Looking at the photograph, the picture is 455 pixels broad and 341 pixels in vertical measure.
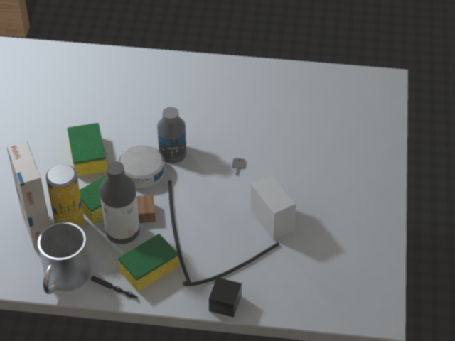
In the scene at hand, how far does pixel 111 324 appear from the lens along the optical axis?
252.9cm

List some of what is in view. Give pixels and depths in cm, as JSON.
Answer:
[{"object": "bottle", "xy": [119, 205], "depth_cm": 178.7}]

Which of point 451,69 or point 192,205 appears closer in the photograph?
point 192,205

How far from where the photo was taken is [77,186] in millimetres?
1814

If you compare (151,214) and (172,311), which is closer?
(172,311)

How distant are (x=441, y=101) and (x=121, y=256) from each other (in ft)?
4.970

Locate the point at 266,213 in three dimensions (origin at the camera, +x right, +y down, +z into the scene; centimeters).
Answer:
(6.8, 7.5, 185.1)

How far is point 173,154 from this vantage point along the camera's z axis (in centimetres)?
197.5

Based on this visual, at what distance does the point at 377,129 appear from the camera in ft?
6.741

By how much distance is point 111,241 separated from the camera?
1.867 metres

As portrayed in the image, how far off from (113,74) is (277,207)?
533mm

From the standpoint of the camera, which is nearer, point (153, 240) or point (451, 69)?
point (153, 240)

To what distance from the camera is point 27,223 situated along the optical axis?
1.837 metres

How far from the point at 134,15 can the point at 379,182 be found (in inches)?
60.67

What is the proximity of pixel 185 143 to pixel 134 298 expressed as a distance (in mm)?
339

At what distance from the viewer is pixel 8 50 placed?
2210 mm

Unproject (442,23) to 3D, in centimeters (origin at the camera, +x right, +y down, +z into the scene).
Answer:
(66.7, -45.5, 327.1)

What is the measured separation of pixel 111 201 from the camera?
5.840 ft
